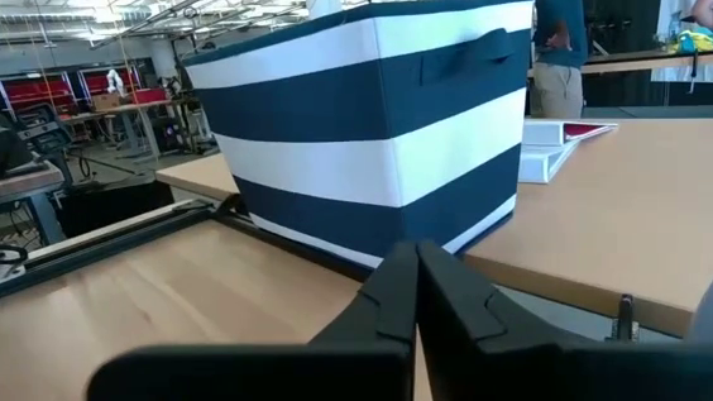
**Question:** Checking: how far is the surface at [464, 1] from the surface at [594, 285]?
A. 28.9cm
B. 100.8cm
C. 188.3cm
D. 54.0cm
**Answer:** A

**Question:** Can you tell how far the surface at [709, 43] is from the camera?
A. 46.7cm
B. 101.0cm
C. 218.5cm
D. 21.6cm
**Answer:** C

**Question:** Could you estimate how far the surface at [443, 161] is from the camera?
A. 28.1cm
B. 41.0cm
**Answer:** B

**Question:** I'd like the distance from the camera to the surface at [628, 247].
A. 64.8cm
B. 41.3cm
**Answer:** B

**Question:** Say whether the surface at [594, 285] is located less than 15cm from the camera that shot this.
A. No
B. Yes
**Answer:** A

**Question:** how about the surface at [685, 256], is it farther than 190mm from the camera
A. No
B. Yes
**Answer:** B

